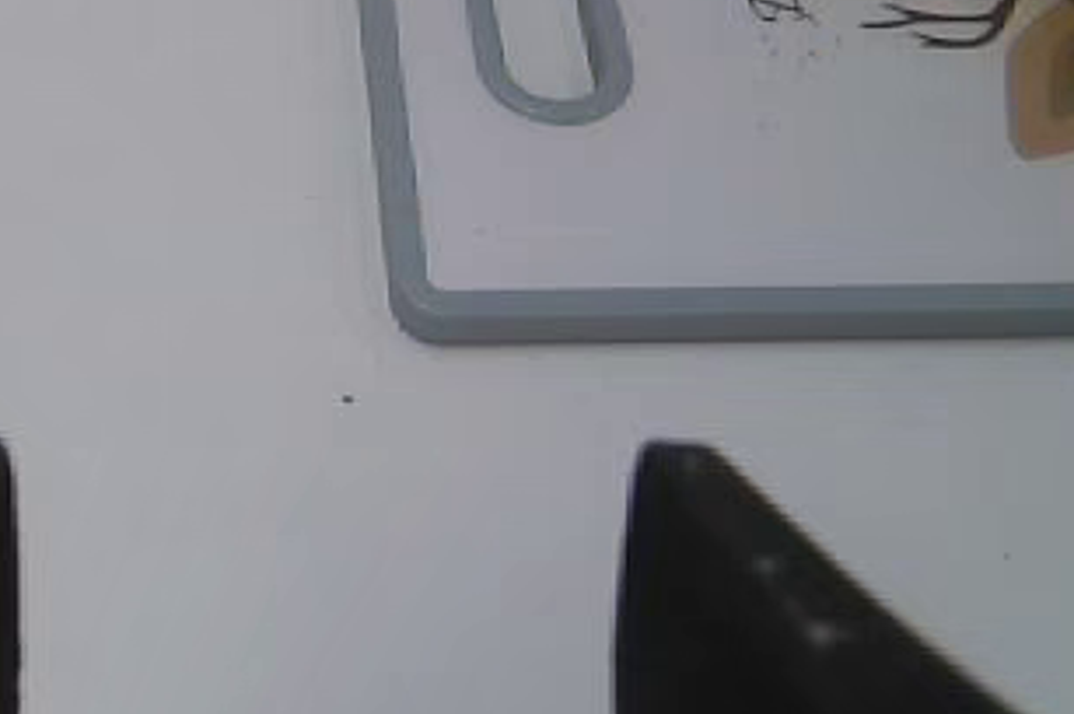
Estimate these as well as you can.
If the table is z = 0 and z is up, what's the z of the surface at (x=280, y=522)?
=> Its height is 0.0 centimetres.
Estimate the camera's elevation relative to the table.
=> It's 33.4 centimetres up.
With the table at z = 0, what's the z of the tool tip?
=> The drop is 22.1 centimetres.
